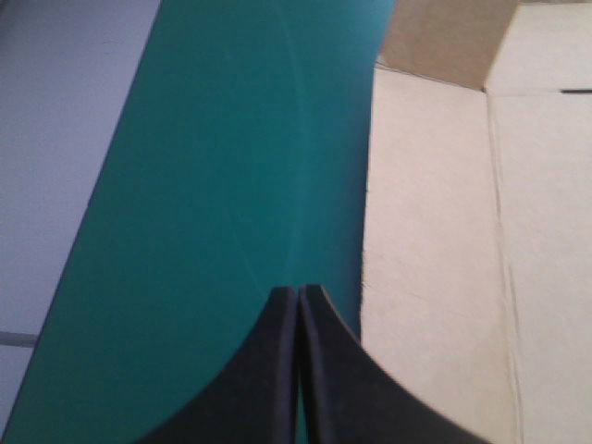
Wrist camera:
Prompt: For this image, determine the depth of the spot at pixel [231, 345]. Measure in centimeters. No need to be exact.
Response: 34

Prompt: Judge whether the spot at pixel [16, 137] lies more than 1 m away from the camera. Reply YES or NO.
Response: NO.

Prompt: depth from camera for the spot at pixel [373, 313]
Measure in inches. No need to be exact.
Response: 13

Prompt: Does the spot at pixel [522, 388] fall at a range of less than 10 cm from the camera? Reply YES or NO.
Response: NO.

